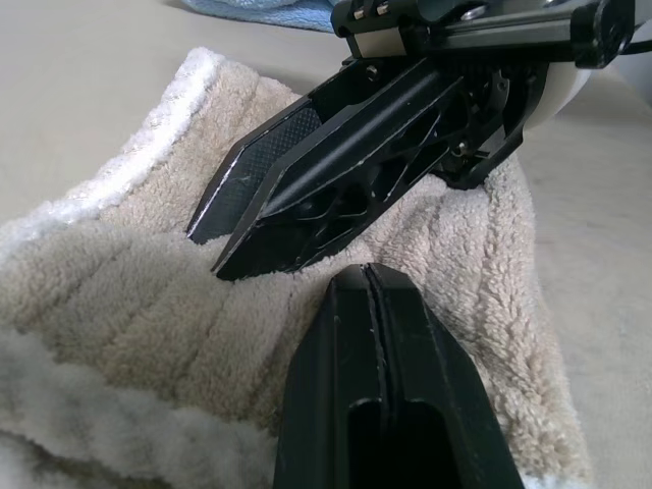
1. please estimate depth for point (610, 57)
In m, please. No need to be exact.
approx. 0.08 meters
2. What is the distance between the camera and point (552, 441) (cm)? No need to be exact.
approx. 7 centimeters
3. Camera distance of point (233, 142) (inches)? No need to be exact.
approx. 5 inches
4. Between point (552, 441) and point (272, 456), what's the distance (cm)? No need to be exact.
approx. 5 centimeters
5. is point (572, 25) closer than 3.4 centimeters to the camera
no
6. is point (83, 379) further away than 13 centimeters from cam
no
